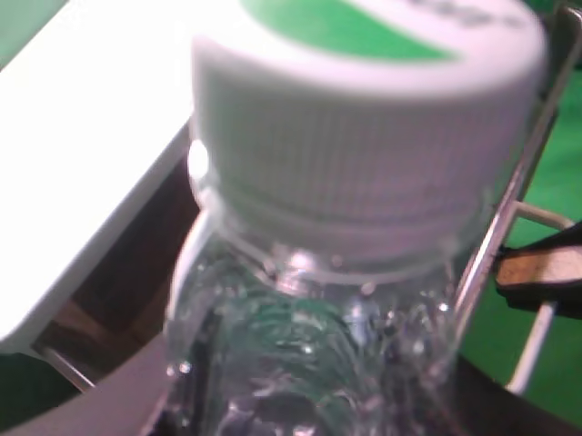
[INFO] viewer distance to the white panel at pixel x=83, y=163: 287 millimeters
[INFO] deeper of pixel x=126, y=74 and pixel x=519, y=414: Pixel x=126, y=74
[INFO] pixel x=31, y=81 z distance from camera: 366 millimeters
